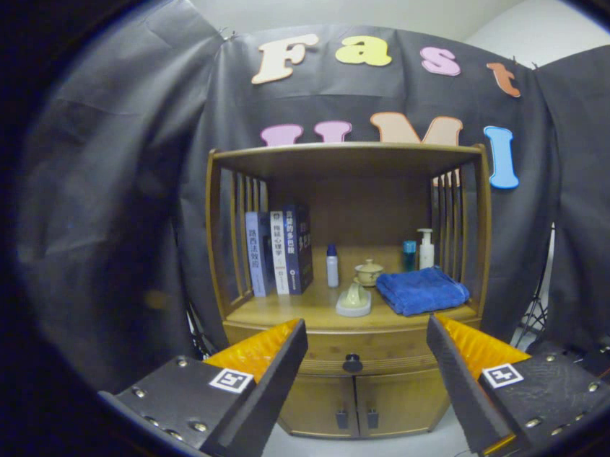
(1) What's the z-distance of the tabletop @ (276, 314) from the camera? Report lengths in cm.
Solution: 49.6 cm.
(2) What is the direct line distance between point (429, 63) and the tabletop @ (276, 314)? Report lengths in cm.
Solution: 118.7 cm.
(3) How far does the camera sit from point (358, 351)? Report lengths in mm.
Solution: 395 mm.
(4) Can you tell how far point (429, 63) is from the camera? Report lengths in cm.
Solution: 66.6 cm.
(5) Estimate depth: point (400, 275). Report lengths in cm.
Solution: 53.1 cm.
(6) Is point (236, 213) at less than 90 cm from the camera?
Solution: Yes.
